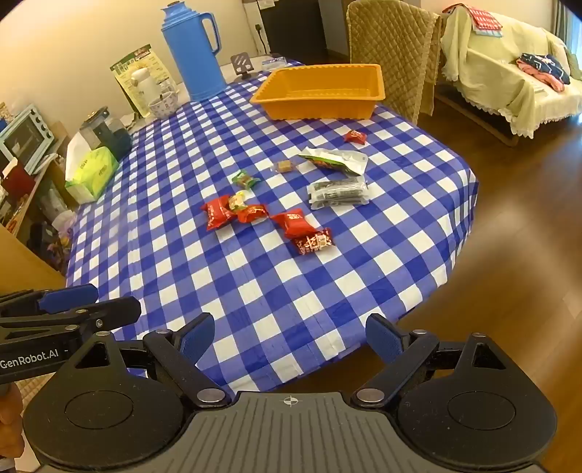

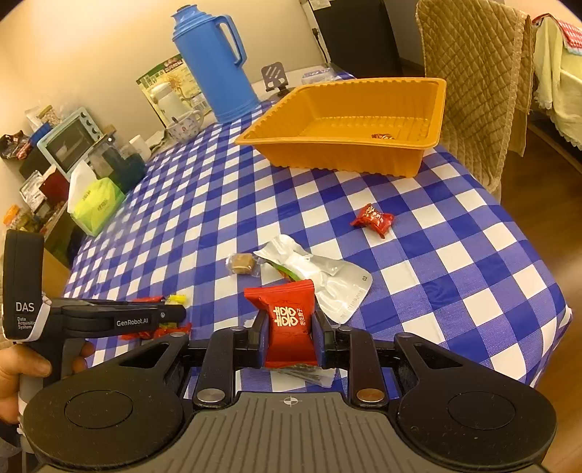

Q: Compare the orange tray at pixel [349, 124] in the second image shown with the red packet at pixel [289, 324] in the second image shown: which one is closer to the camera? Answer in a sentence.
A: The orange tray at pixel [349, 124] in the second image shown and the red packet at pixel [289, 324] in the second image shown differ in depth, and the closer of them is the red packet.
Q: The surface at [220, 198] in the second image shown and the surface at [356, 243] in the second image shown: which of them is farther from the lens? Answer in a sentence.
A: Seen from the camera, of the surface at [220, 198] in the second image shown and the surface at [356, 243] in the second image shown the further one is the surface at [220, 198] in the second image shown.
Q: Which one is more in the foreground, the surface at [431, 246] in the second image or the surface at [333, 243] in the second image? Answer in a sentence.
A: From the camera's viewpoint, the closer of the surface at [431, 246] in the second image and the surface at [333, 243] in the second image is the surface at [431, 246] in the second image.
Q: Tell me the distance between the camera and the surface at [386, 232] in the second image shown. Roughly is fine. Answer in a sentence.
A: From the lens, the surface at [386, 232] in the second image shown is about 26 cm away.
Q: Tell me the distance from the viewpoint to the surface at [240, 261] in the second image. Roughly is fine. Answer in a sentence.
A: The camera is separated from the surface at [240, 261] in the second image by 29 cm.
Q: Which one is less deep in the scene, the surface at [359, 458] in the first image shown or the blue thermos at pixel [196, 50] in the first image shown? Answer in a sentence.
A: Checking the surface at [359, 458] in the first image shown against the blue thermos at pixel [196, 50] in the first image shown, the one with less depth is the surface at [359, 458] in the first image shown.
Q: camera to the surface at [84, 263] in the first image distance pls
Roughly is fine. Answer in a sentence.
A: In camera coordinates, the surface at [84, 263] in the first image has a depth of 45 cm.
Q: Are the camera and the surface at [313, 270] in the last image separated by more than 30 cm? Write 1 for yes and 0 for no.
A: 0
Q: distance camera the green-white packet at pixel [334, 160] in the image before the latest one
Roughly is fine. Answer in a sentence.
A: Measured from the camera, the green-white packet at pixel [334, 160] in the image before the latest one is 41 cm away.
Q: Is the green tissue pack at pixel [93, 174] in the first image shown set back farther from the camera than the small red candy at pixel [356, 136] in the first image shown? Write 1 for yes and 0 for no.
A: 1
